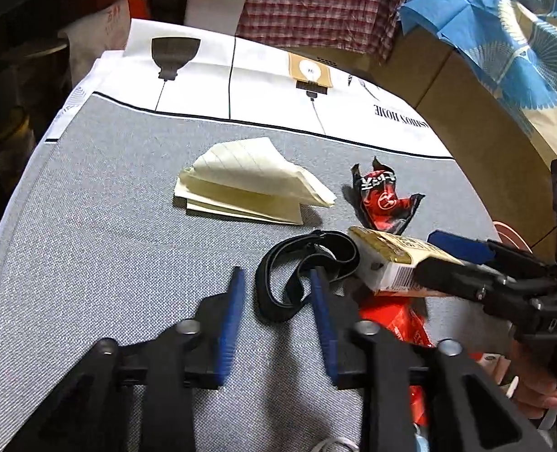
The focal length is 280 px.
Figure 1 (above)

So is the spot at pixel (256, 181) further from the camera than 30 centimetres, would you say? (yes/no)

No.

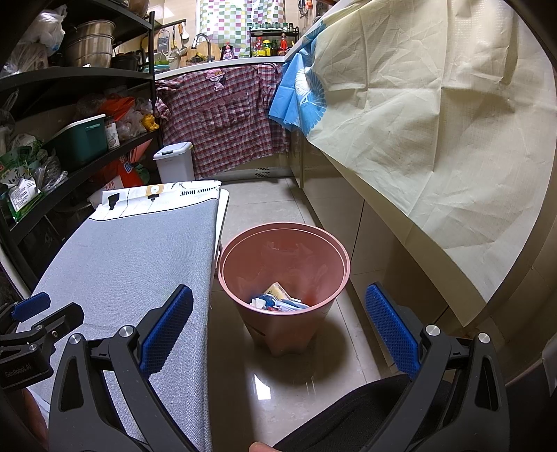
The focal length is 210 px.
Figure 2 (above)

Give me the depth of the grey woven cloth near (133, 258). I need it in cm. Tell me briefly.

Roughly 34.9 centimetres.

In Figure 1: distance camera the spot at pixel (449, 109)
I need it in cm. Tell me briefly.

Looks like 66.2 centimetres.

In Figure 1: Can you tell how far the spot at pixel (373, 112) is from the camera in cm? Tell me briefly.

Close to 32.2 centimetres.

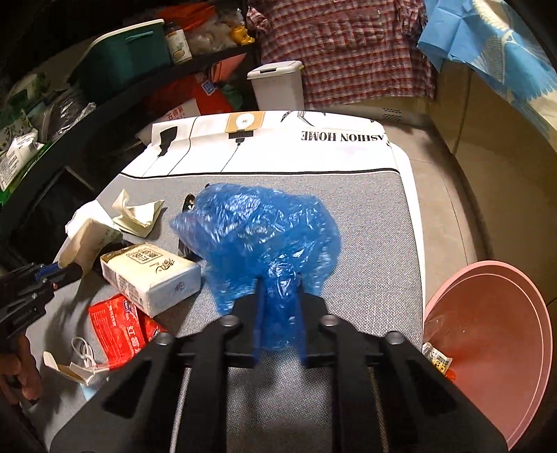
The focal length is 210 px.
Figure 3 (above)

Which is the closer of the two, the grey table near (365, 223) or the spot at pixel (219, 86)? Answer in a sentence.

That would be the grey table near (365, 223).

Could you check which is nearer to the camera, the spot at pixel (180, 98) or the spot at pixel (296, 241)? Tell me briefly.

Closer: the spot at pixel (296, 241)

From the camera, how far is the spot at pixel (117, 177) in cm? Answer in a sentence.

I'd estimate 29.6 centimetres.

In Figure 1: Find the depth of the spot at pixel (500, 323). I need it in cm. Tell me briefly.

19.4 centimetres from the camera.

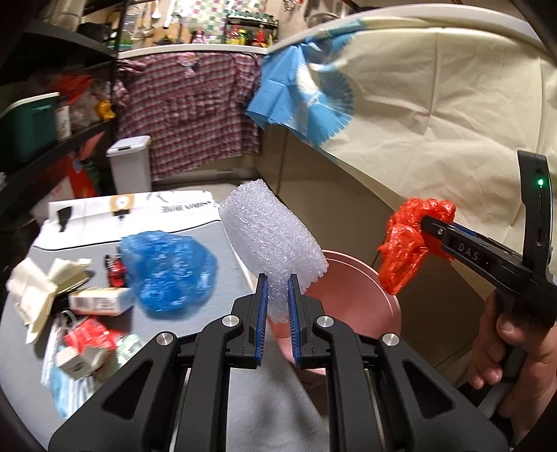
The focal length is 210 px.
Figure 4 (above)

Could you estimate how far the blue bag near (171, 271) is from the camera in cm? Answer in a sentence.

It's roughly 21.9 centimetres from the lens.

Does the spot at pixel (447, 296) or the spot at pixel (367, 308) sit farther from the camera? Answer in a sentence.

The spot at pixel (367, 308) is farther.

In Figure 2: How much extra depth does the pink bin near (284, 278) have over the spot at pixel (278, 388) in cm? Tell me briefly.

About 15.5 centimetres further away.

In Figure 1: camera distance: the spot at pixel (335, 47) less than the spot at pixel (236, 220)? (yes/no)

No.

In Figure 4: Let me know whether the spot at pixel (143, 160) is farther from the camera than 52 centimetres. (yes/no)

Yes.

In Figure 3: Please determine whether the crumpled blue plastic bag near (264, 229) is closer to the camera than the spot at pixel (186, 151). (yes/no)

Yes.

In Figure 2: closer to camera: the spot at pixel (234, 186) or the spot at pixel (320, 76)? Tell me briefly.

The spot at pixel (320, 76), I think.

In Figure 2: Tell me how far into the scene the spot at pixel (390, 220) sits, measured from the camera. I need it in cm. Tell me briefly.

About 26.6 centimetres.

